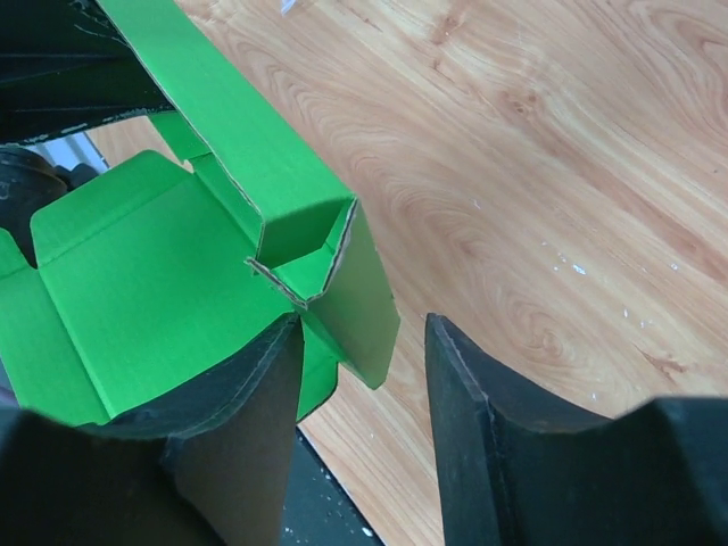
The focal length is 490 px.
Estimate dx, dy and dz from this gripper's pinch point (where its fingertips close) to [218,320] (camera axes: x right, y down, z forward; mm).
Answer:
(-51, 1, 41)

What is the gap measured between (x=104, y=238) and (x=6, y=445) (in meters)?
0.199

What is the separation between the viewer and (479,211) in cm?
33.6

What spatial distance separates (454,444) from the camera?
9.9 cm

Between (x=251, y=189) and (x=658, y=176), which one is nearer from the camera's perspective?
(x=251, y=189)

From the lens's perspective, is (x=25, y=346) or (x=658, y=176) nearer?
(x=25, y=346)

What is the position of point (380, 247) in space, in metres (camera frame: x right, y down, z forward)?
(0.012, -0.018, 0.353)

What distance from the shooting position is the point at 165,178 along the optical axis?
8.77 inches

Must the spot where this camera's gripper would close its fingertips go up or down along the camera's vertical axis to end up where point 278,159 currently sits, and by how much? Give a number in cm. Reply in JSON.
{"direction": "up", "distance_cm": 4.3}

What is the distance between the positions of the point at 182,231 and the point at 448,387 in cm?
14.9

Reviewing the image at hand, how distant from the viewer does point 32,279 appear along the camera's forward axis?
20.4cm

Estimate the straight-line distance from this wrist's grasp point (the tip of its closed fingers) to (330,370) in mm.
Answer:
31

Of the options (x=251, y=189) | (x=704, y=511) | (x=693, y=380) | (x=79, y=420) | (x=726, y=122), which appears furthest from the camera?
(x=726, y=122)

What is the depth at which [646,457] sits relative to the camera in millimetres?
37

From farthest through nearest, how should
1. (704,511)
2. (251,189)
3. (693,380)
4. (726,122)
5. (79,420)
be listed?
(726,122), (693,380), (79,420), (251,189), (704,511)

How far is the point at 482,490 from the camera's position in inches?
2.91

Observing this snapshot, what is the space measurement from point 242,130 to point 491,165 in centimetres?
25.5

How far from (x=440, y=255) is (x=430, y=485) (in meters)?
0.150

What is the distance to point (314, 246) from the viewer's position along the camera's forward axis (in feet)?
0.380

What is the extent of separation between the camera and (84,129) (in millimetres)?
175

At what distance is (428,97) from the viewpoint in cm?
36.5

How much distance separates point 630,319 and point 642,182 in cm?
8.8

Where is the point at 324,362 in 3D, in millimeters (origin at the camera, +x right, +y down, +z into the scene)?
(-14, 32, 173)

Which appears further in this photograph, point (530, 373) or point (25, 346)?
point (530, 373)

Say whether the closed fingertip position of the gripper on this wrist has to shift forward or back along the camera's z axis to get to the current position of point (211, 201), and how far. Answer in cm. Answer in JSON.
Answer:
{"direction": "forward", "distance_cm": 6.6}

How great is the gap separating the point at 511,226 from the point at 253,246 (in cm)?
19.1

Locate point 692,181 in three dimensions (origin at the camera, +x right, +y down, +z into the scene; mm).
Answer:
(203, -56, 298)
